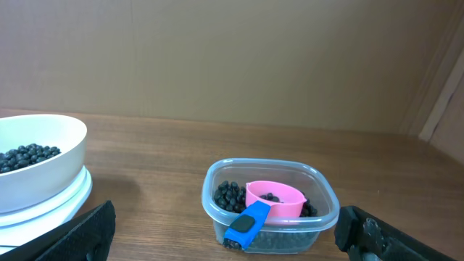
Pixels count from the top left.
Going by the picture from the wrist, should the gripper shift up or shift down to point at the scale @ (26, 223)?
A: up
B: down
B
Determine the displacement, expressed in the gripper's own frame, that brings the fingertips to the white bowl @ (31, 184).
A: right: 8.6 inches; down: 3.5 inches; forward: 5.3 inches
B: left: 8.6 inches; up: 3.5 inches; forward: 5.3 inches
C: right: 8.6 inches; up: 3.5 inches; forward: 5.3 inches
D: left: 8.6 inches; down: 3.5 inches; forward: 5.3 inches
D
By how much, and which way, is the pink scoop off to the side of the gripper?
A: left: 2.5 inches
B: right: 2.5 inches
B
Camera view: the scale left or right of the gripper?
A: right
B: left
B
